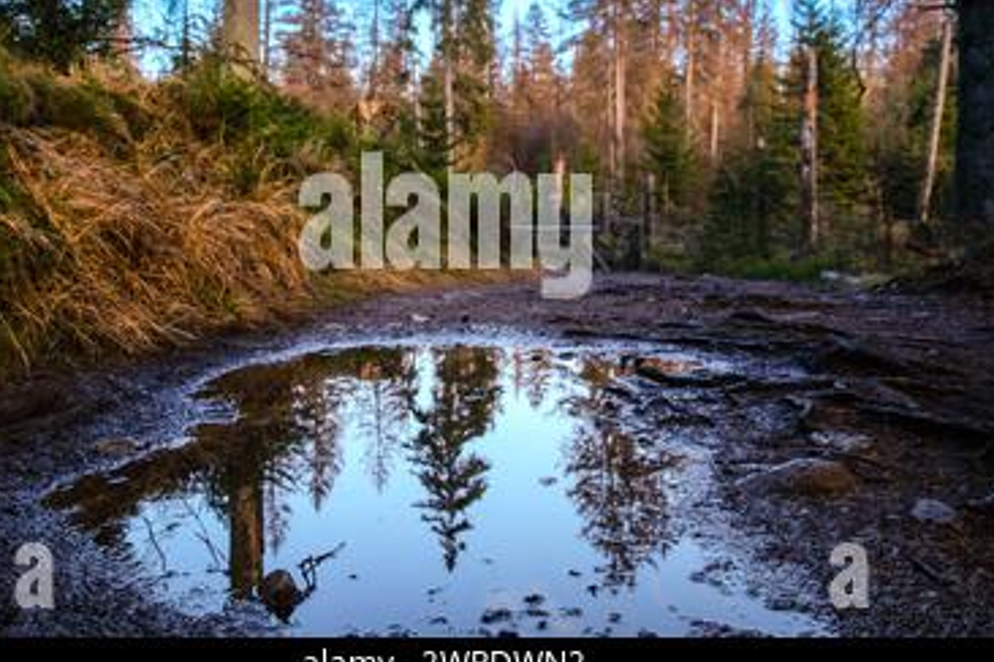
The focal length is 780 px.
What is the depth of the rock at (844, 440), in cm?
271.3
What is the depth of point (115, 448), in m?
2.801
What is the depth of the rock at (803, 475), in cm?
236.5
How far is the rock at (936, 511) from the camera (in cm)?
208.6
